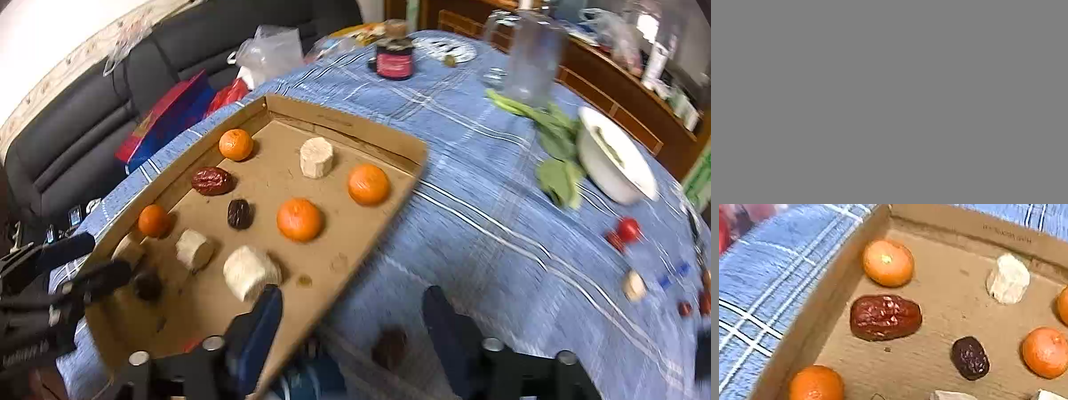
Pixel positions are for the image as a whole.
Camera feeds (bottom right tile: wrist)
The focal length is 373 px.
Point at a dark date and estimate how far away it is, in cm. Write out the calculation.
Location: (970, 358)
Endpoints: (960, 339), (979, 378)
Size in pixels = sqrt((979 - 960)^2 + (378 - 339)^2) = 43 px
True size ≈ 2.6 cm
Distance = focal length * true size / size in pixels = 373 * 2.6 / 43 = 22.6 cm
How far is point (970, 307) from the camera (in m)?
0.264
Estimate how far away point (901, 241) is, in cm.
30.6
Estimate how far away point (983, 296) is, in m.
0.274
